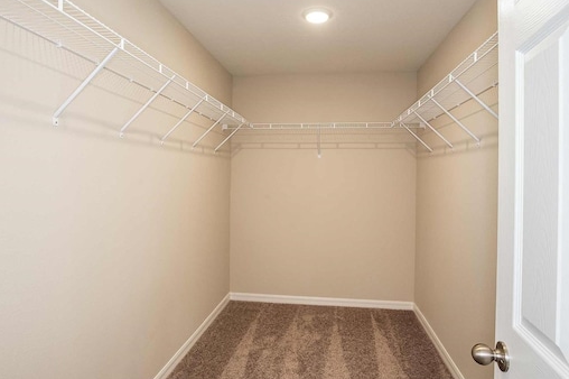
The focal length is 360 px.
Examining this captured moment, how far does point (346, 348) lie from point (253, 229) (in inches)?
59.3

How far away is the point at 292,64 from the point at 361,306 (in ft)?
8.03

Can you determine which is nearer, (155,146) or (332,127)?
(155,146)

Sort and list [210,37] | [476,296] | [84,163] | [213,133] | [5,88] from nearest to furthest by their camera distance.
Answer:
1. [5,88]
2. [84,163]
3. [476,296]
4. [210,37]
5. [213,133]

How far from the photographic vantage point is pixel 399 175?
3529mm

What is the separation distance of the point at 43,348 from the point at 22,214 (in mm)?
514

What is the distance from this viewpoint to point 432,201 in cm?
295

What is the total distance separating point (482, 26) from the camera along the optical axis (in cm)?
200

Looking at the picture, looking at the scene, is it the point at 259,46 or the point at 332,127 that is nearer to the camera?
the point at 259,46

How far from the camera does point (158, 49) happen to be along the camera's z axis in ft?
6.88

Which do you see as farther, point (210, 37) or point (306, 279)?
point (306, 279)

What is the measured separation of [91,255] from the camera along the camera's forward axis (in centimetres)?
159

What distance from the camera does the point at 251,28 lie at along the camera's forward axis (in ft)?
8.16

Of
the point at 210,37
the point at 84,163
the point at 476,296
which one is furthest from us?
the point at 210,37

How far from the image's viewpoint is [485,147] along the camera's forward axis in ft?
6.37

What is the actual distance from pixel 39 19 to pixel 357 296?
333 cm

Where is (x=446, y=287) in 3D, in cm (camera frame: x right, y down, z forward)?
(118, 71, 261)

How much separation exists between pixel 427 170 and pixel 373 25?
1356 mm

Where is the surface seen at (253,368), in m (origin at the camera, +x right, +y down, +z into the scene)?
(-0.21, 1.20, 2.42)

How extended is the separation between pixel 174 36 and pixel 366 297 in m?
2.91

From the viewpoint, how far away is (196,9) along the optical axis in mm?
2204

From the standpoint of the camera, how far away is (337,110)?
3.57 m

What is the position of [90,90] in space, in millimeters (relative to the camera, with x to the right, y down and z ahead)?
(-851, -435, 1543)
